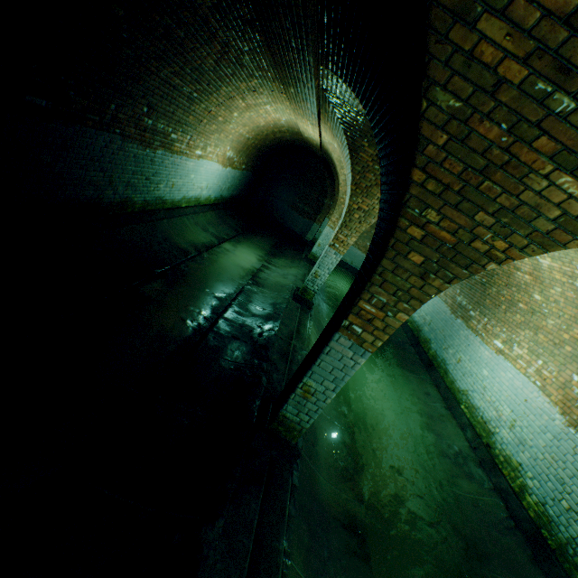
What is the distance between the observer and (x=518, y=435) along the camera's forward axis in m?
5.82

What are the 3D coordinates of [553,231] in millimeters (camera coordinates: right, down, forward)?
(1894, -411, 2072)

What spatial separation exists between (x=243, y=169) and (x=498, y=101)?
12.8m

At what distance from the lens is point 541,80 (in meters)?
1.49

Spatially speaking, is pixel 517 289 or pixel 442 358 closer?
pixel 517 289

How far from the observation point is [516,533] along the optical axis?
4801 millimetres

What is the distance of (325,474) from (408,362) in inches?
256

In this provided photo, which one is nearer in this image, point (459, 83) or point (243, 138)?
point (459, 83)

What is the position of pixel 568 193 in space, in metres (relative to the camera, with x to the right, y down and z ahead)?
(1.80, -0.61, 1.86)

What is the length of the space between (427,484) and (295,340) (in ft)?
11.9

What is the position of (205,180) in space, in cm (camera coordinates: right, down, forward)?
(-288, -375, 997)

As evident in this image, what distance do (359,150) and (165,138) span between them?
432 cm

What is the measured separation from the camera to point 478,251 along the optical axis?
2375mm

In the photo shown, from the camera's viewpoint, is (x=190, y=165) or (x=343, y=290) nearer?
(x=190, y=165)

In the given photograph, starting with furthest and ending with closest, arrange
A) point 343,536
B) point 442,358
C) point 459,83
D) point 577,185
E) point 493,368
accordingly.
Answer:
point 442,358
point 493,368
point 343,536
point 577,185
point 459,83

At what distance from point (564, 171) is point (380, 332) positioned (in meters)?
1.83

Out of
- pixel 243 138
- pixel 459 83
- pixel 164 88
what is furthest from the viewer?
pixel 243 138

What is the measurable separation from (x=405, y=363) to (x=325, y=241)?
19.6ft

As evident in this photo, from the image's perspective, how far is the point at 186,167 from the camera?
26.9ft

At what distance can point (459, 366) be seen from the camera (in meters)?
8.28

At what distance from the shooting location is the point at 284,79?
5473 mm

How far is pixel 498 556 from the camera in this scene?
4.46 metres

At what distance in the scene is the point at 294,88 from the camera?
567cm
